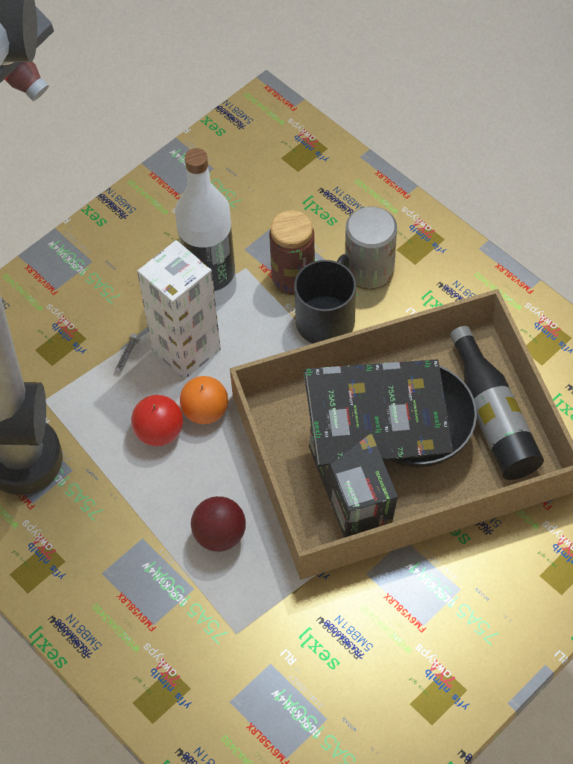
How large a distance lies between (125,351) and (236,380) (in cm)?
19.7

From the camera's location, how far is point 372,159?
237.2cm

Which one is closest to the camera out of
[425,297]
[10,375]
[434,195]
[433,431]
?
[10,375]

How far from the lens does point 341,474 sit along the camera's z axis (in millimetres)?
1979

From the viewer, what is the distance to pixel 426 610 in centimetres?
198.8

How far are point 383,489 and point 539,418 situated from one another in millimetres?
287

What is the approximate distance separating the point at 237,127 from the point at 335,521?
27.88 inches

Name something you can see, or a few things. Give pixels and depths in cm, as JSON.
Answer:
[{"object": "bottle", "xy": [207, 225], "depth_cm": 207.3}, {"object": "can", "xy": [371, 245], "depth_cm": 215.6}]

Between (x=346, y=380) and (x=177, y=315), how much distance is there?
0.243m

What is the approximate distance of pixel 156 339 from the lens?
2153 mm

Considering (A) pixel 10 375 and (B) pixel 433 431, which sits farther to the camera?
(B) pixel 433 431

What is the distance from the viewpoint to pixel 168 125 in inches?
136.73

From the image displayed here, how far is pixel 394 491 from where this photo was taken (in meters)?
1.969

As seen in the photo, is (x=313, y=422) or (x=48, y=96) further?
(x=48, y=96)

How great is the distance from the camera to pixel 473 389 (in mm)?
2096

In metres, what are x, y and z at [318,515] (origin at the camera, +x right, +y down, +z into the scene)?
(0.043, 0.181, 2.058)

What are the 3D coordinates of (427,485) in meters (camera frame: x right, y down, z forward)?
(0.193, 0.142, 2.077)

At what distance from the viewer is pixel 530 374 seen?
210.3cm
